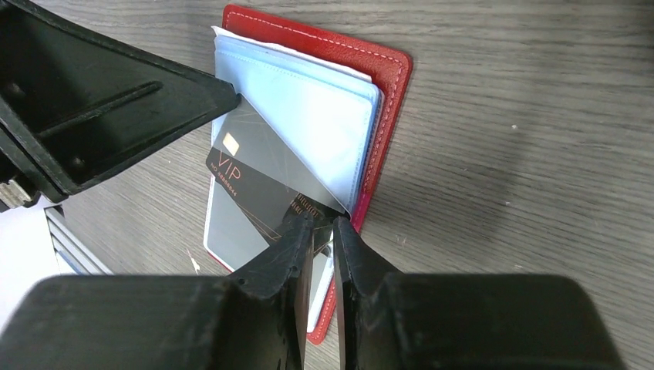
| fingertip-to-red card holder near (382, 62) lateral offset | right by 2.3 centimeters |
